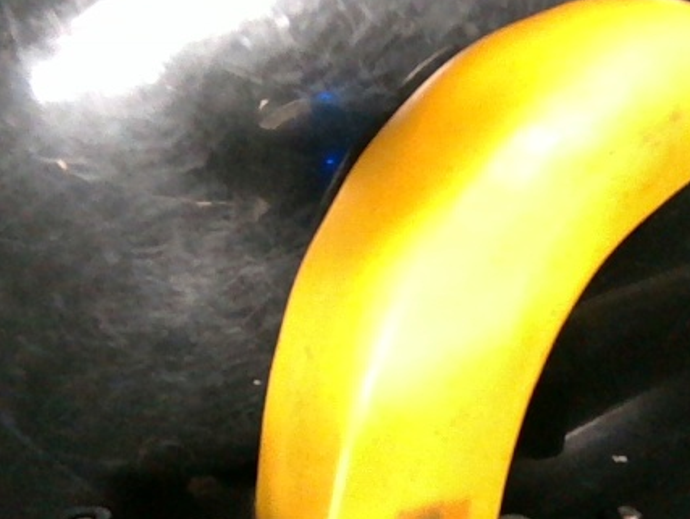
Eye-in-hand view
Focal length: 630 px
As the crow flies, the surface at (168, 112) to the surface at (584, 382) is 10.4 cm.
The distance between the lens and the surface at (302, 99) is 11.9 cm.
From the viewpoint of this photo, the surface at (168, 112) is 12.0 cm away.
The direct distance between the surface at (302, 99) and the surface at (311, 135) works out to 0.7 cm.
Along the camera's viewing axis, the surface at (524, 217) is 8.6 cm out.
